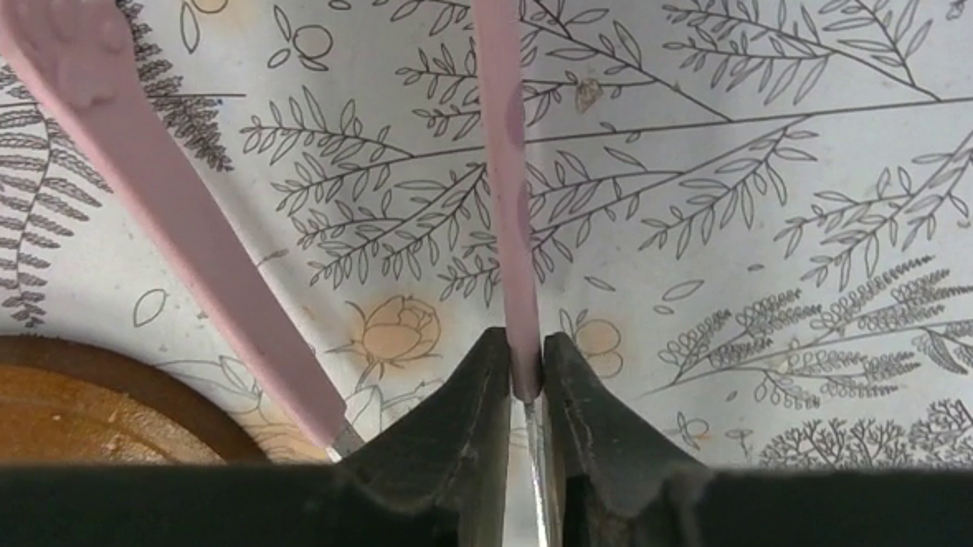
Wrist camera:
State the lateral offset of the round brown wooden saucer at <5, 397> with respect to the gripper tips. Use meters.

left 0.114 m

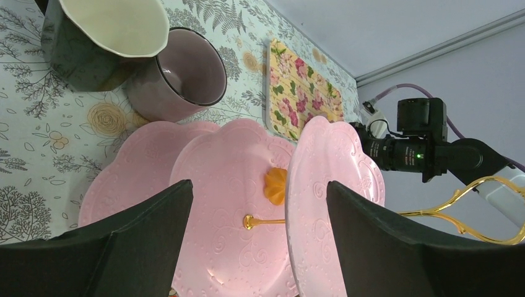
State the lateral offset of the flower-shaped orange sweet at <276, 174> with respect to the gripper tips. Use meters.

right 0.016 m

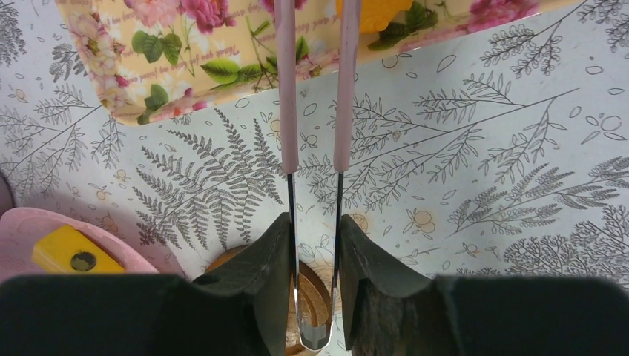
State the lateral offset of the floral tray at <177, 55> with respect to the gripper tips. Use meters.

left 0.088 m

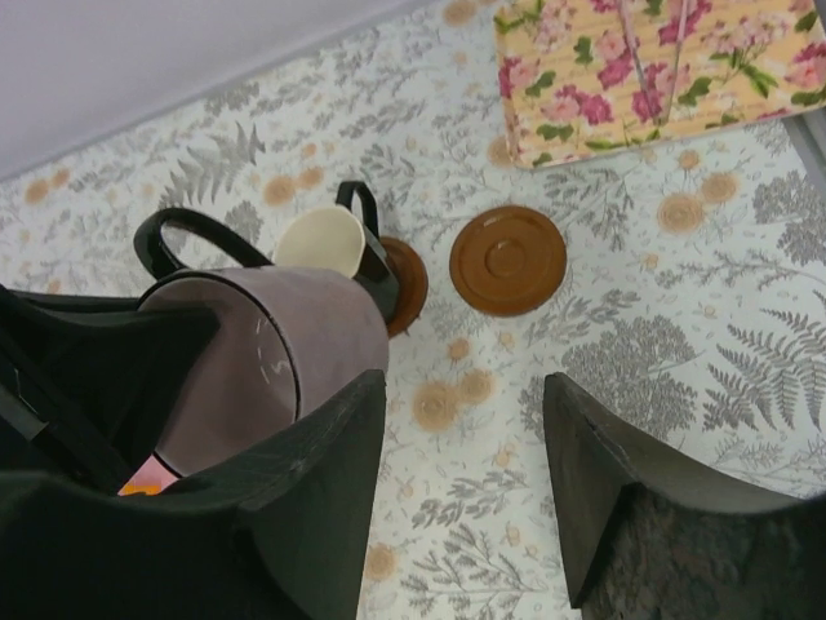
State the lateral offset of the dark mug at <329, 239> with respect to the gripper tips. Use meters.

left 0.111 m

